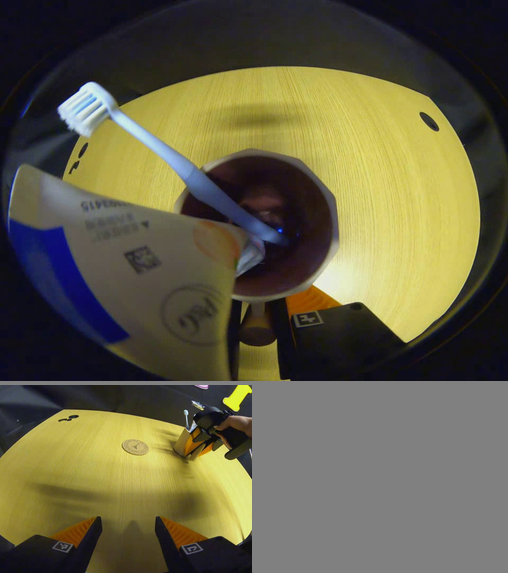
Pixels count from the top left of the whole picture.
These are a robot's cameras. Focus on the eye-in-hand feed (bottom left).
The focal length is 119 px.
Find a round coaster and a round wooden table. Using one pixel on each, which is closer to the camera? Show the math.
Round coaster: pixel (135, 446), depth: about 38.3 cm
Round wooden table: pixel (86, 479), depth: about 25.4 cm
Depths: 25.4 < 38.3
Answer: round wooden table
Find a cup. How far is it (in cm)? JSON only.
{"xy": [181, 442], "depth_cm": 37.9}
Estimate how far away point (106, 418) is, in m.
0.53
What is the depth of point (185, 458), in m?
0.40
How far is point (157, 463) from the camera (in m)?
0.34
